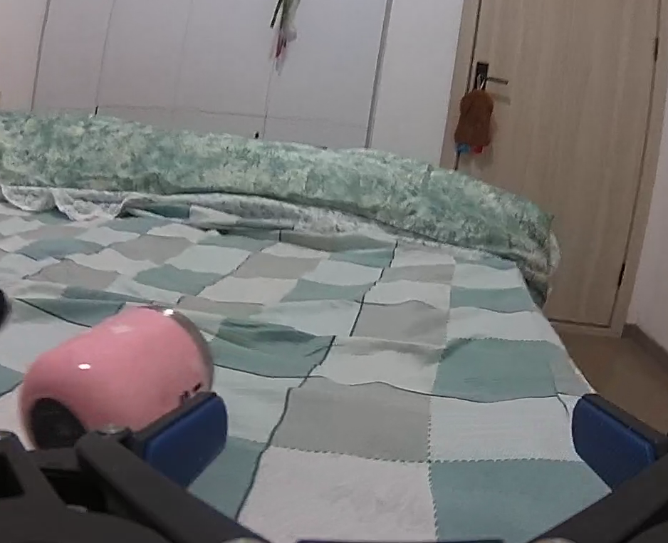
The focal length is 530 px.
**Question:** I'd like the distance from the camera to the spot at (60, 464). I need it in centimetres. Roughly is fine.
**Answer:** Roughly 8 centimetres.

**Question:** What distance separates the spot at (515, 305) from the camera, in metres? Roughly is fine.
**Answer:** Somewhere near 0.61 metres.

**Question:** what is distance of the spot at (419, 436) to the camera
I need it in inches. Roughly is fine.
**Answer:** Close to 13 inches.

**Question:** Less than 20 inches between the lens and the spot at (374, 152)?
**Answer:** nope

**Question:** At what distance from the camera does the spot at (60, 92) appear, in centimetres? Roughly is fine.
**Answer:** About 229 centimetres from the camera.

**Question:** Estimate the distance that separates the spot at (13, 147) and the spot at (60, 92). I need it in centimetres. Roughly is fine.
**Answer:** I'd say 139 centimetres.

